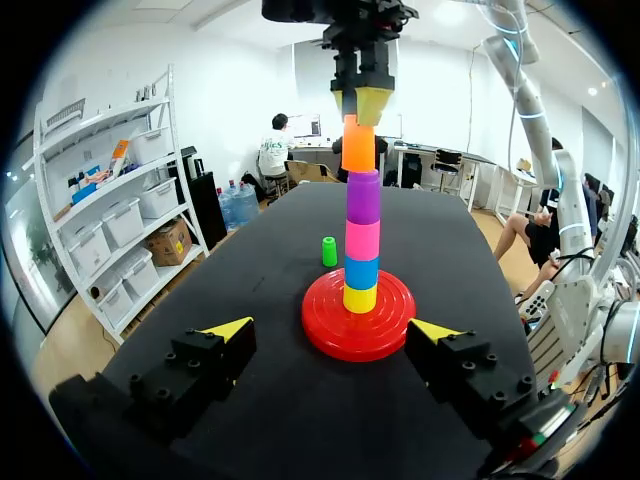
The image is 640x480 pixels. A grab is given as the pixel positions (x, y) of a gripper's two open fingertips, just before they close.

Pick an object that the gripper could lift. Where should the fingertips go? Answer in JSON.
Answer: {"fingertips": [[319, 250], [340, 256]]}

